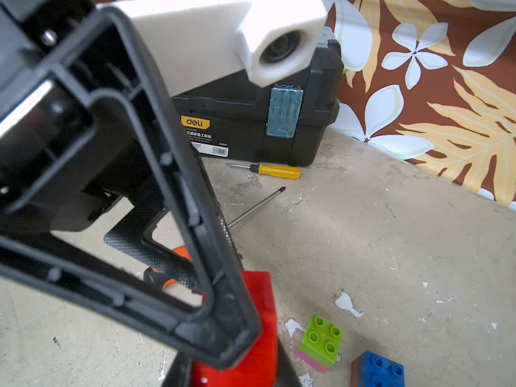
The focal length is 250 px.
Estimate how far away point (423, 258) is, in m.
0.34
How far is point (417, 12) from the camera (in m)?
0.40
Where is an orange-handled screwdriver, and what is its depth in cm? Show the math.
Pixel: (277, 171)
Edges: (227, 164), (300, 174)
Size in the image = sqrt((300 - 227)^2 + (174 - 164)^2) = 74 px
Actual size ≈ 13.1 cm
Distance from the camera = focal length * actual size / size in the image = 250 * 13.1 / 74 = 44.3 cm
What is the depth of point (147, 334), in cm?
6.0
